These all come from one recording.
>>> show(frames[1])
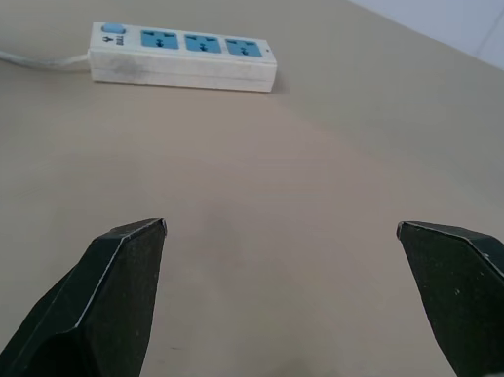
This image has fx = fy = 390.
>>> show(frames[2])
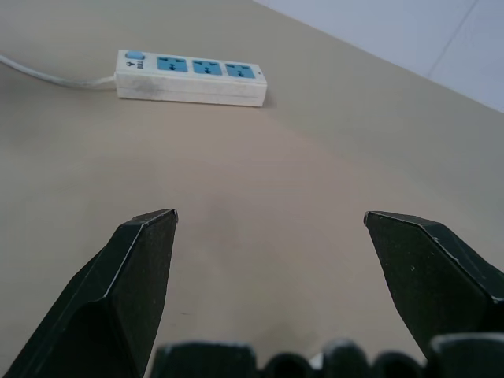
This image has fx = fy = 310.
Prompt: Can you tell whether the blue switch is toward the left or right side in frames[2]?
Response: left

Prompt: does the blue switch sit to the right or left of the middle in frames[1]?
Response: left

